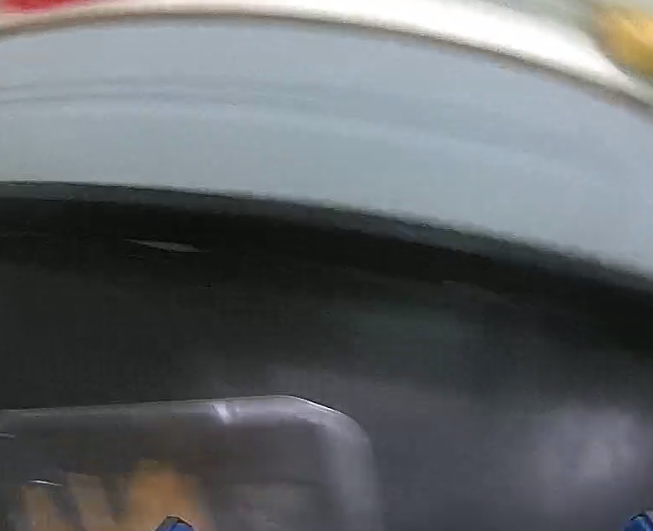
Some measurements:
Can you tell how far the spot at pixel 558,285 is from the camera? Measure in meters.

about 0.350 meters

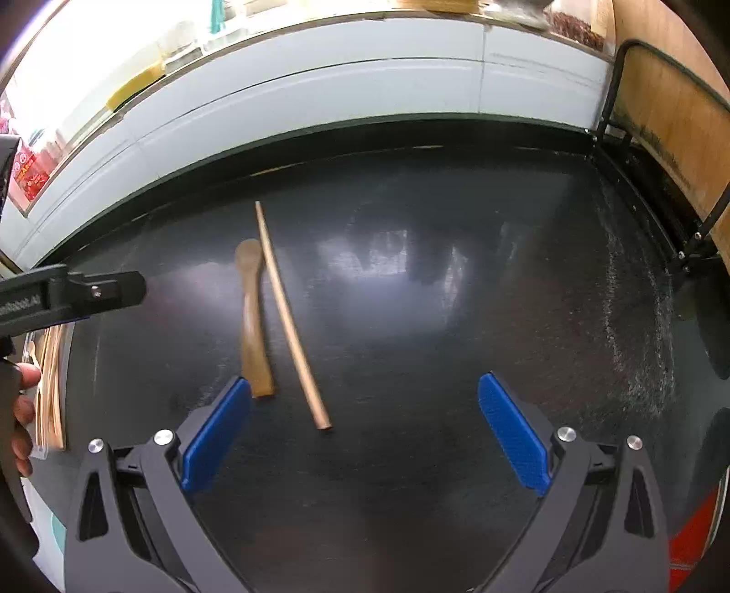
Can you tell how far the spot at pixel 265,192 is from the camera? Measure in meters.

about 0.298 meters

